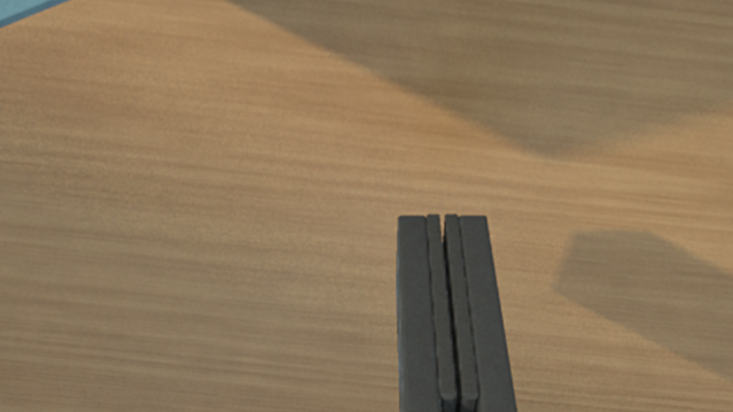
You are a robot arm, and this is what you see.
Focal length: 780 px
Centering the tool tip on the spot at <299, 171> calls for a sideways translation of 2.2 cm to the left.
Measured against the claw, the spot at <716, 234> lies right.
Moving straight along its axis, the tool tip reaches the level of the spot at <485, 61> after 1.8 cm.
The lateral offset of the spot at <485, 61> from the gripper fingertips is 0.7 cm to the right.
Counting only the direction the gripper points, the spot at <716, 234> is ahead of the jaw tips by 1.5 cm.
